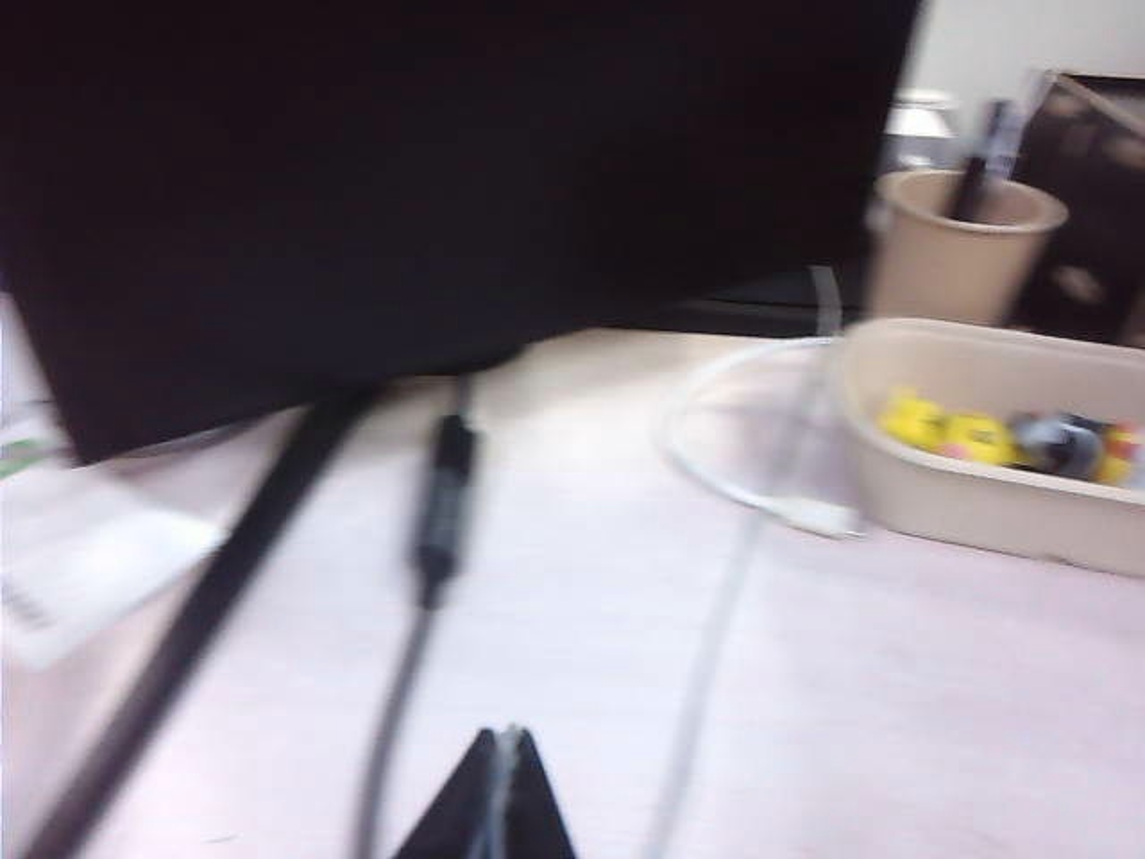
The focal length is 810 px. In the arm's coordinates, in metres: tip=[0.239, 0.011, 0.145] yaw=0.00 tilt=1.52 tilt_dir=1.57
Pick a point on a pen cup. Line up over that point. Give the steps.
Pen cup: at (940, 267)
Going straight down, the gripper lands: below the image
Error right in the image ≈ 0.163 m
Error up in the image ≈ 0.288 m
Image right, in the arm's axes = (cos(yaw), sin(yaw)) = (cos(0.00), sin(0.00)) = (1.000, 0.000)
Image up, in the arm's axes = (-sin(yaw), cos(yaw)) = (0.000, 1.000)
Move = error right · image right + error up · image up = 0.163 · (1.000, 0.000) + 0.288 · (0.000, 1.000) = (0.163, 0.288) m
Target = tip + move = (0.239, 0.011) + (0.163, 0.288) = (0.402, 0.299) m
Length of the move = √(0.163² + 0.288²) = 0.331 m
Lined up to begin with (within 0.02 m)? 0.331 ≥ 0.02, so no
